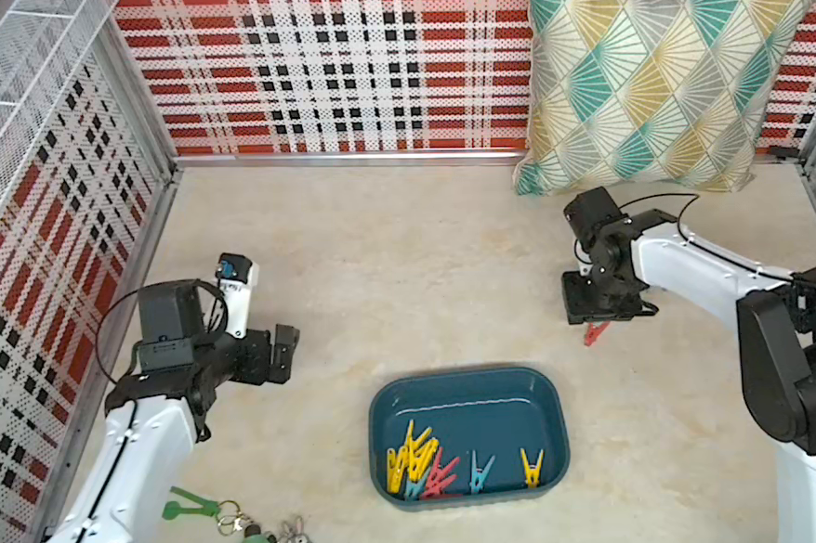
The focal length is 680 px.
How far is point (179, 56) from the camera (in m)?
1.122
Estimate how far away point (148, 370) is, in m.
0.662
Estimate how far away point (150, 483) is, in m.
0.509
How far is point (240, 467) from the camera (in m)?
0.897
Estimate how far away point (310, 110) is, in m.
1.224
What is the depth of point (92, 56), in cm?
105.5
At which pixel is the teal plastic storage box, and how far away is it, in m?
(520, 407), 0.933 m
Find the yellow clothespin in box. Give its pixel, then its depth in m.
(413, 458), 0.867 m
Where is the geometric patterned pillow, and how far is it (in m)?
(664, 83), 0.956 m
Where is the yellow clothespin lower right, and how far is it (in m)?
(532, 471), 0.866 m
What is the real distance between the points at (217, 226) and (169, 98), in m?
0.248
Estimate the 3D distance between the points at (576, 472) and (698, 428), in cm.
17.9
